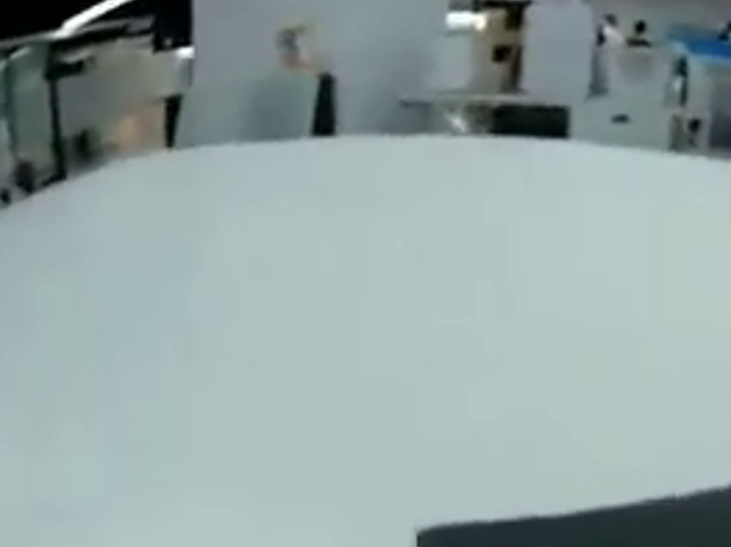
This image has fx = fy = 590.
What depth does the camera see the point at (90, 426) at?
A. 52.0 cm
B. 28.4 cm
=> B
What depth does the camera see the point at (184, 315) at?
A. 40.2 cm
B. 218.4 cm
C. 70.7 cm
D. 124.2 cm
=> A
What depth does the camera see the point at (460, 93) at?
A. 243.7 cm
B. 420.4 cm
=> A
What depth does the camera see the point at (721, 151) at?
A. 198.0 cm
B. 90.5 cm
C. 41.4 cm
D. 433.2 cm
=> A
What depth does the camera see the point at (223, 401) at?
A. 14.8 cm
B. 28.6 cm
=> B
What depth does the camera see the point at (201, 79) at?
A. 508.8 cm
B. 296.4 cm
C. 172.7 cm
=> B
